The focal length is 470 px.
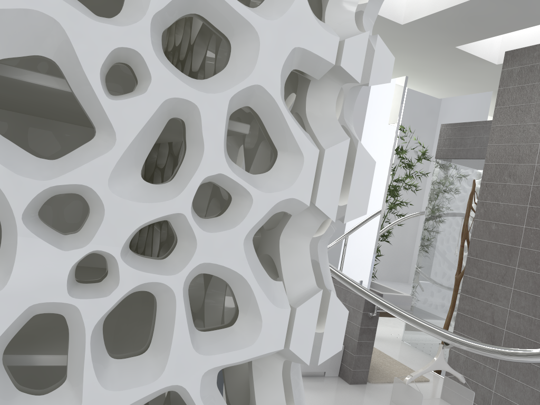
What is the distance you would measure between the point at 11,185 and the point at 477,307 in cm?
317

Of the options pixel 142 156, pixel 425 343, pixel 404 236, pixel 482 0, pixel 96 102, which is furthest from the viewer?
pixel 404 236

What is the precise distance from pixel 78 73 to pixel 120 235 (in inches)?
9.7

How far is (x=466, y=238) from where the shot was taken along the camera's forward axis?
5.05 metres

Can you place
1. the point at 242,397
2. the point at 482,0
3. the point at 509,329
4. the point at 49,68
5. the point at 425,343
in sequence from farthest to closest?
the point at 425,343 → the point at 482,0 → the point at 509,329 → the point at 49,68 → the point at 242,397

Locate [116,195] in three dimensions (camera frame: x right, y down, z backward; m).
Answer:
(-0.23, -0.01, -0.71)

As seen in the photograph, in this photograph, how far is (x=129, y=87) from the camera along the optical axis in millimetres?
1597

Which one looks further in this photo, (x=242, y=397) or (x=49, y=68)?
(x=49, y=68)

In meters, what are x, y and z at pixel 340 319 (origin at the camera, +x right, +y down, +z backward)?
(0.14, 0.23, -0.92)

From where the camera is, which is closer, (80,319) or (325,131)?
(80,319)

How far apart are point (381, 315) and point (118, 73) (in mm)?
7641

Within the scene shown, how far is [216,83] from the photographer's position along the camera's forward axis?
0.79m

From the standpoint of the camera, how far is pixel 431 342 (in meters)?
5.62

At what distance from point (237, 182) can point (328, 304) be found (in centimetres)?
35

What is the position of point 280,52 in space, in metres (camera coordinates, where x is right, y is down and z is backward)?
(0.02, -0.26, -0.81)

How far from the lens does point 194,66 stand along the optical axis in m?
1.84

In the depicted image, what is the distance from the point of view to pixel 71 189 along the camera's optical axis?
0.71 metres

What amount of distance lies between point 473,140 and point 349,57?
5.18m

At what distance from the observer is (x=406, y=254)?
12707 mm

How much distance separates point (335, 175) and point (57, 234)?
489mm

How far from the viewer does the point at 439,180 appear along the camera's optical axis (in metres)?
5.89

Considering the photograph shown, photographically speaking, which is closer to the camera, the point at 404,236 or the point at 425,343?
the point at 425,343

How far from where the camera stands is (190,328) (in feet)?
2.63
